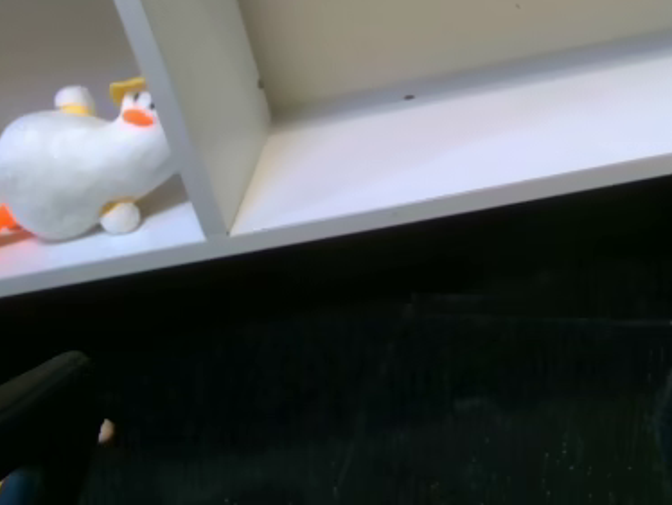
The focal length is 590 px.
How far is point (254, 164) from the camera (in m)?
0.39
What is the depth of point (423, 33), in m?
0.47
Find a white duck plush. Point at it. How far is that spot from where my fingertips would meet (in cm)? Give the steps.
Where the fingertips would meet: pixel (381, 368), depth ≈ 9.9 cm
White duck plush: pixel (78, 164), depth ≈ 33.3 cm
Ahead = object depth - fingertip depth = 33.3 - 9.9 = 23.4 cm
Right of the fingertips ≈ -17.2 cm
Down from the fingertips ≈ -4.3 cm
Straight-line distance = √(ahead² + right² + down²) = √(23.4² + (-17.2)² + (-4.3)²) = 29.4 cm
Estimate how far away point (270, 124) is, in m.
0.46
